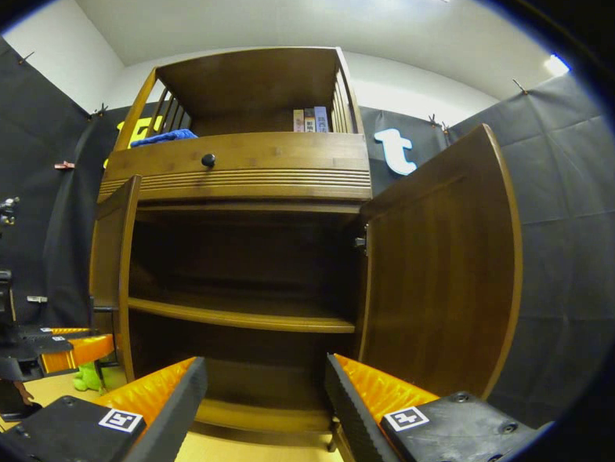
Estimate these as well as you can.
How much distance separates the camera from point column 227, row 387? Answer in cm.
~54 cm.
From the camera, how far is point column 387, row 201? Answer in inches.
~13 in.
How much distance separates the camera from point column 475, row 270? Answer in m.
~0.16 m.
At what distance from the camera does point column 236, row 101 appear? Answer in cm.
~82 cm.
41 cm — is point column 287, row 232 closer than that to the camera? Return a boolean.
False
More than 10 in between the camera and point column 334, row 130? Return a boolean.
True
